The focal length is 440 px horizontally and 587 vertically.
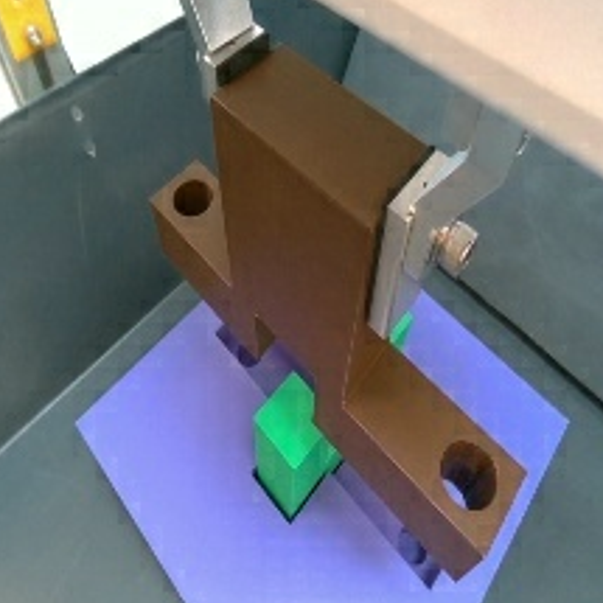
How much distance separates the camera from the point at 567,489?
32.8 centimetres

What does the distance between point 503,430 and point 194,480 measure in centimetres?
19.9

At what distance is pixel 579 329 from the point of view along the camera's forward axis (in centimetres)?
36.3

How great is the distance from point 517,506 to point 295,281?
0.669 feet

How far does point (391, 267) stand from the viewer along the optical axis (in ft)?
0.38

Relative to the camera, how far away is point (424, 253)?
111 millimetres

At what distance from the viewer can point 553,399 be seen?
1.191ft

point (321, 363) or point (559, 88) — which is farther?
point (321, 363)

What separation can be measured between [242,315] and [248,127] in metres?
0.08

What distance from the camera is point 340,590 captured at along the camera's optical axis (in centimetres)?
23.7

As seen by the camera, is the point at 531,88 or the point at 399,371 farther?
the point at 399,371

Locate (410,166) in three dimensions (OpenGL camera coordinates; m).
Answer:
(0.029, 0.027, -0.117)

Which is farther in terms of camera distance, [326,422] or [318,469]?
[318,469]

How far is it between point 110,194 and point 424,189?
11.23 inches

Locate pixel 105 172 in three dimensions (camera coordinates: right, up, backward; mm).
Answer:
(-145, 71, -320)

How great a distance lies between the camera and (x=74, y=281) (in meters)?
0.32

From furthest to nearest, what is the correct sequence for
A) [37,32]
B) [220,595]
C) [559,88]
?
[37,32]
[220,595]
[559,88]

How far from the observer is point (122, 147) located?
1.060 feet

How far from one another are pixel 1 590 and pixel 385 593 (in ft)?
0.80

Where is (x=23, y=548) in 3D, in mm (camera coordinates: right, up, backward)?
(-188, -125, -284)

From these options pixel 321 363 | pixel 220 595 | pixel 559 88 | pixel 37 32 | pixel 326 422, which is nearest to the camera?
pixel 559 88

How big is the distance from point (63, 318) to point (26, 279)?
0.04 m

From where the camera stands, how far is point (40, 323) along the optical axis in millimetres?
313
